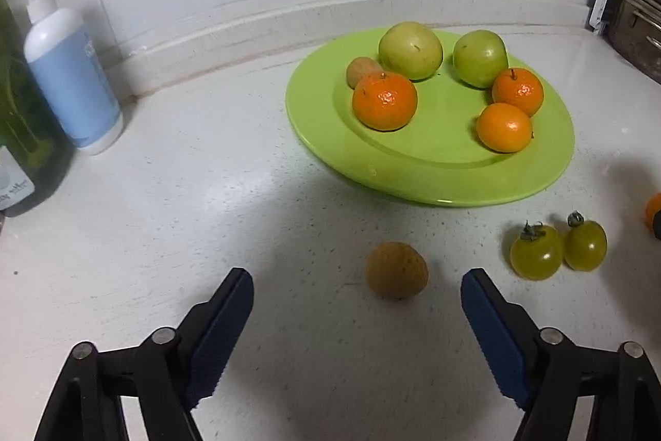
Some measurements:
[request] To drag a cursor across this photo from the worktop at (x=206, y=210) to the small brown fruit at (x=396, y=268), which way would you move the mouse, right or left?
[reply] right
[request] If the arm must approach the worktop at (x=206, y=210) from the side without crossing over the small brown fruit at (x=396, y=268) in the image, should it come from the left or right?
[reply] left
